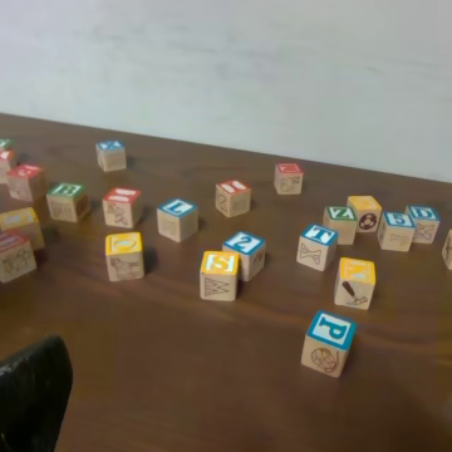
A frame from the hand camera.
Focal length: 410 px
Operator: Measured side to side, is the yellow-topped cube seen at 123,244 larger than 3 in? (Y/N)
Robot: N
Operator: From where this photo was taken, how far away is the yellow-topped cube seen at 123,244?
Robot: approximately 354 mm
